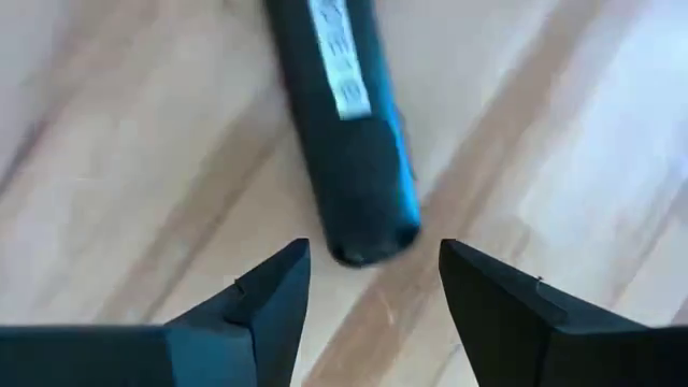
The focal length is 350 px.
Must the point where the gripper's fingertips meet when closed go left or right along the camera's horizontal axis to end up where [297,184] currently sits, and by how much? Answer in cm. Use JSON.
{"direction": "left", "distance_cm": 3.1}

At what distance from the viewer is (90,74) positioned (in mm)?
120

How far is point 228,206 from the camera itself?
0.14 m

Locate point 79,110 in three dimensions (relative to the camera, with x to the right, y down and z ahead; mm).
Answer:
(-94, -30, 120)

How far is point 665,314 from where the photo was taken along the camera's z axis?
0.22 meters

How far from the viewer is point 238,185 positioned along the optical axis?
13.8cm

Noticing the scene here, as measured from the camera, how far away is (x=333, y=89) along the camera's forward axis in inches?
4.99

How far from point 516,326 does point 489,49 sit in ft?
0.45

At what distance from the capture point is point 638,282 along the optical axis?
20.8cm

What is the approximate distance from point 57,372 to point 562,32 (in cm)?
21.8

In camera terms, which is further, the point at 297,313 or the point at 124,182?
the point at 124,182

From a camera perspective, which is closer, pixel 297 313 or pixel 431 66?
pixel 297 313

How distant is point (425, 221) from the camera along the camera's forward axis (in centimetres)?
16.3

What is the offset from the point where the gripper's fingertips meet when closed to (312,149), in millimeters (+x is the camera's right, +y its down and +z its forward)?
(-23, -37, 24)

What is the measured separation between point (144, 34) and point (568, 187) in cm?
20.7

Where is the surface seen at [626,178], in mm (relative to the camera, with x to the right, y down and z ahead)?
(159, -10, 196)

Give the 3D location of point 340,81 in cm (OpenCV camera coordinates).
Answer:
(-0.2, -4.2, 12.6)

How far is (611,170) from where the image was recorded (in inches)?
7.56

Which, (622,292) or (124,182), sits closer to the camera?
(124,182)

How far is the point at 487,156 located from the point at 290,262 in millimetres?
122

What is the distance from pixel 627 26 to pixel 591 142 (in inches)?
2.51

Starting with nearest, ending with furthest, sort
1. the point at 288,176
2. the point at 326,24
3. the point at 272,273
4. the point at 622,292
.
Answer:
the point at 272,273 → the point at 326,24 → the point at 288,176 → the point at 622,292

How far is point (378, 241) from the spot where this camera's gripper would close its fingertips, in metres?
0.03

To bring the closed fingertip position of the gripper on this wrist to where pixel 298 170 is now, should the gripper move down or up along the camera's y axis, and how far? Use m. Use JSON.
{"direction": "up", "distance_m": 0.030}

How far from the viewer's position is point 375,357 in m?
0.17

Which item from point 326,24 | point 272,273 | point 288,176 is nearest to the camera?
point 272,273

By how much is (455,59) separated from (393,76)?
0.103 feet
